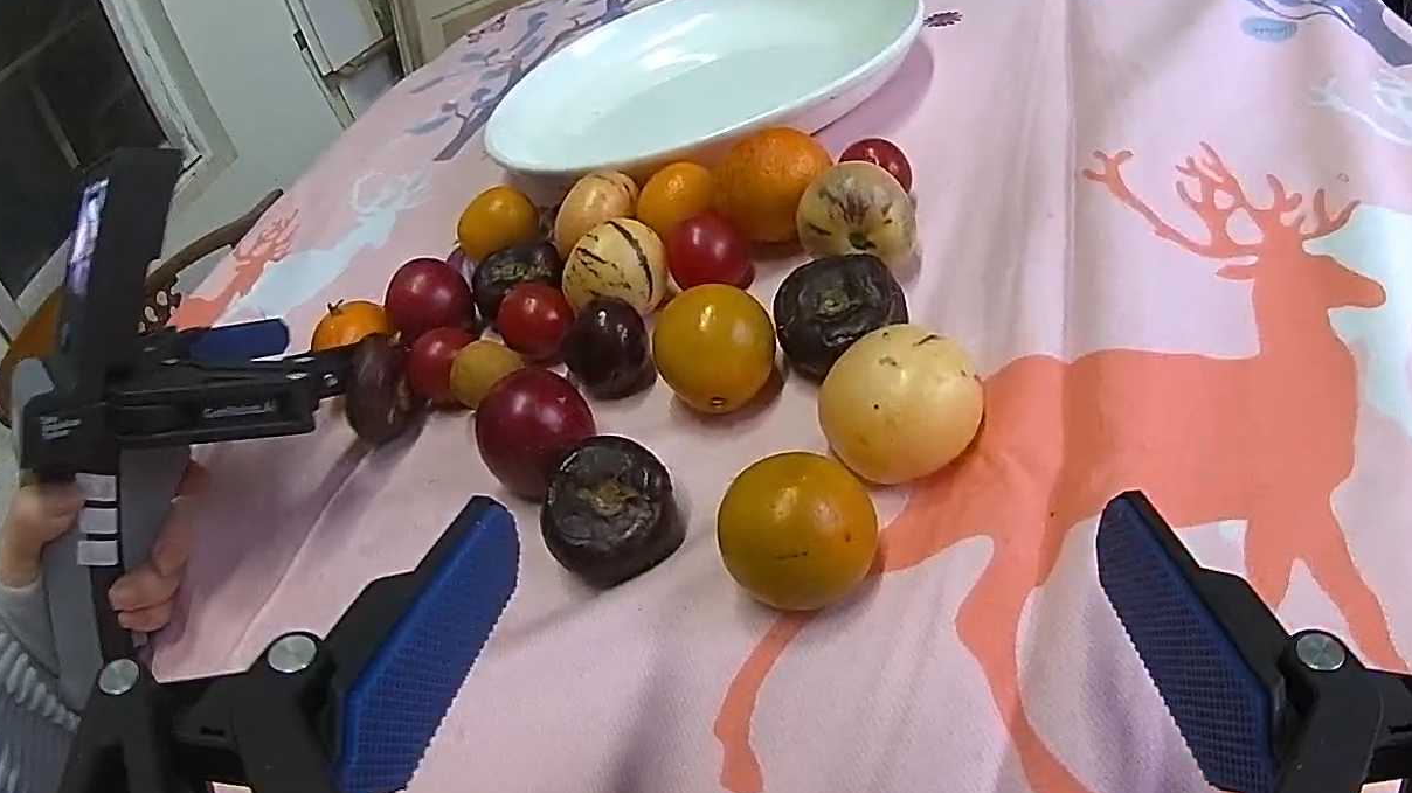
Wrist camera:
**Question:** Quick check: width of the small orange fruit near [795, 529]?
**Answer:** 3.7 cm.

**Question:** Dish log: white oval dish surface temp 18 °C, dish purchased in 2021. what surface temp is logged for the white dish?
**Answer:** The white dish's logged surface temp is 18 °C.

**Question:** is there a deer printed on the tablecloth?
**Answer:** Yes, there's an orange-red deer printed on the right side of the cloth.

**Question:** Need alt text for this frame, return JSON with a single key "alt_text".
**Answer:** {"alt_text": "Assorted round fruit scattered on a pink patterned tablecloth in front of a white dish, with blue-padded gripper jaws in the foreground."}

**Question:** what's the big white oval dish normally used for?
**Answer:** It's normally used for holding or serving food.

